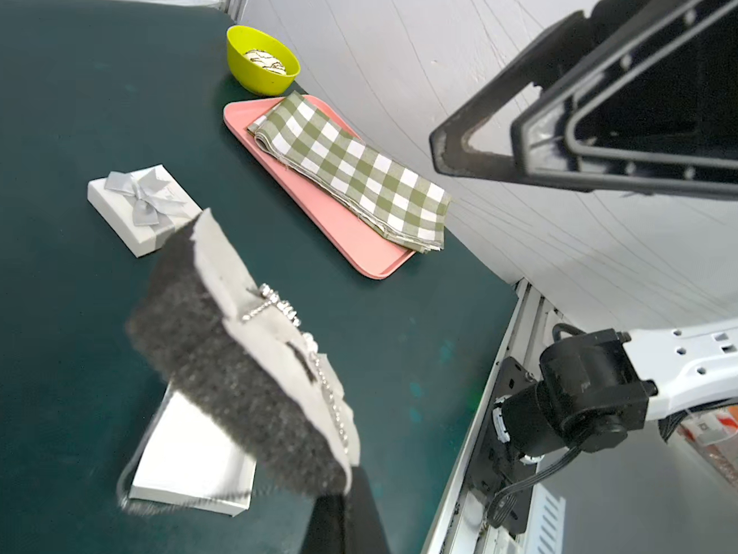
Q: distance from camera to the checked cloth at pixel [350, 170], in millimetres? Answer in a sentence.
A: Seen from the camera, the checked cloth at pixel [350, 170] lies at a depth of 574 millimetres.
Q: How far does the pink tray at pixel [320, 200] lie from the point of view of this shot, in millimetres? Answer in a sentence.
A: Measured from the camera, the pink tray at pixel [320, 200] is 502 millimetres away.
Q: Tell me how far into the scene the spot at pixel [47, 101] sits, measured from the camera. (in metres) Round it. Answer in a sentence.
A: Looking through the camera, the spot at pixel [47, 101] is about 0.37 metres away.
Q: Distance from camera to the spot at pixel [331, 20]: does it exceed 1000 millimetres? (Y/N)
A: N
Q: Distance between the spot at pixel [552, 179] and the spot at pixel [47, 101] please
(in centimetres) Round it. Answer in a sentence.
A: A string stretched from the spot at pixel [552, 179] to the spot at pixel [47, 101] would measure 48 centimetres.
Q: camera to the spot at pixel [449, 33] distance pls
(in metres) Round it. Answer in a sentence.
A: Measured from the camera, the spot at pixel [449, 33] is 0.59 metres away.
